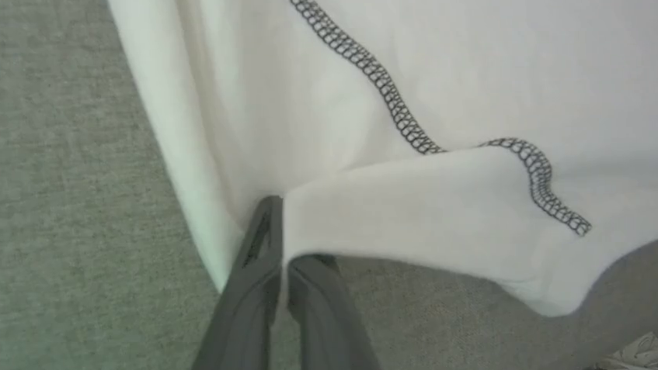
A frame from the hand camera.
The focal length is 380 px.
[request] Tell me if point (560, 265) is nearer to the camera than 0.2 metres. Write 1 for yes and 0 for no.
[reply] 1
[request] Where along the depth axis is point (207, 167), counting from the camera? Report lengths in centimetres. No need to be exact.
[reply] 10 centimetres
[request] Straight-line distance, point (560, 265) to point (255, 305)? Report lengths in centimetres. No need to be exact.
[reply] 12 centimetres
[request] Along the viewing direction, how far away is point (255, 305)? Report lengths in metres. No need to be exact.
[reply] 0.07 metres
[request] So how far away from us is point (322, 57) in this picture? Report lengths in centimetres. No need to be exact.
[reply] 12 centimetres
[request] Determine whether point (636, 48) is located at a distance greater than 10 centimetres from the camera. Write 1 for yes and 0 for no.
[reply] 1
